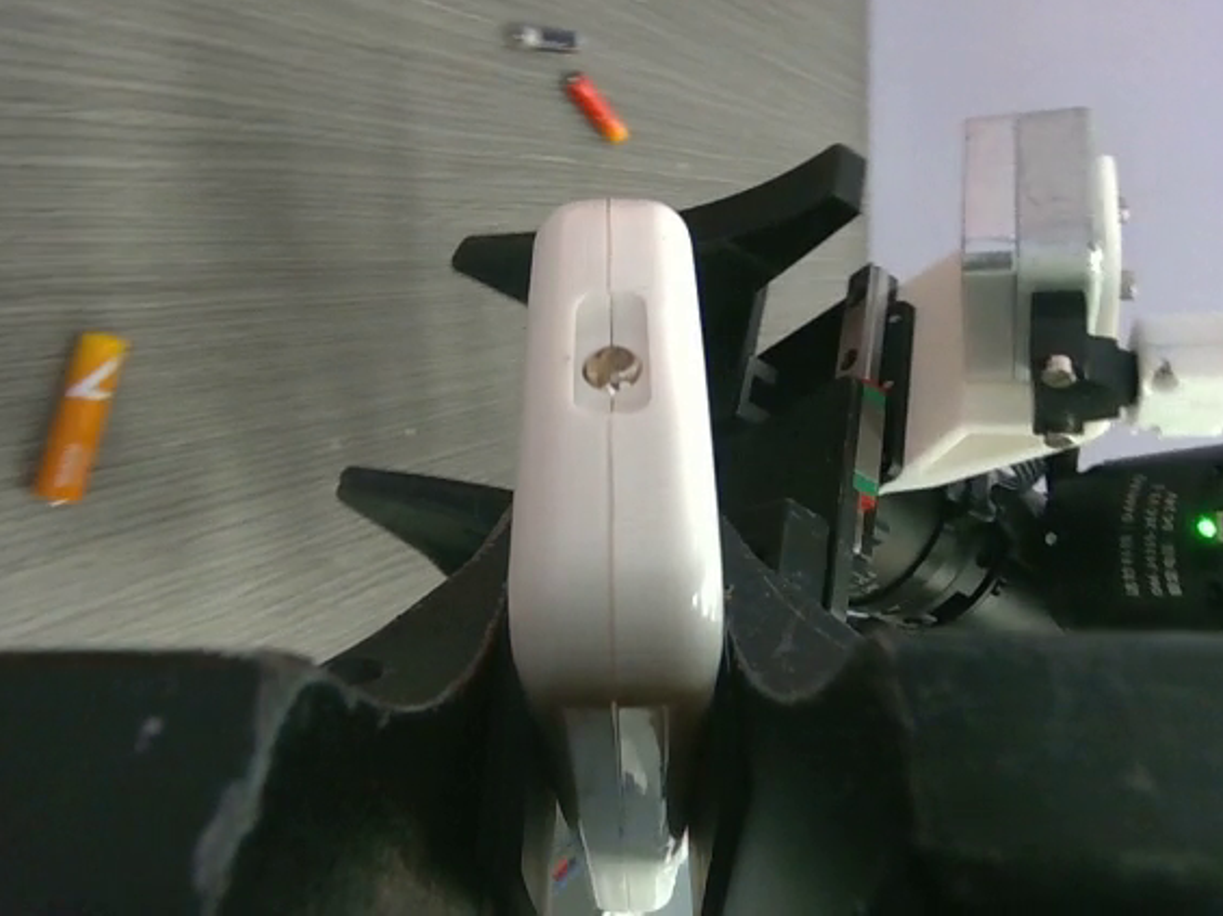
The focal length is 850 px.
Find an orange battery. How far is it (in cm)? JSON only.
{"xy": [100, 354], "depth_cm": 21.3}
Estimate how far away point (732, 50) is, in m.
0.537
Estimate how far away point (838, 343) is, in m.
0.234
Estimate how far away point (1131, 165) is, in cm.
72.7
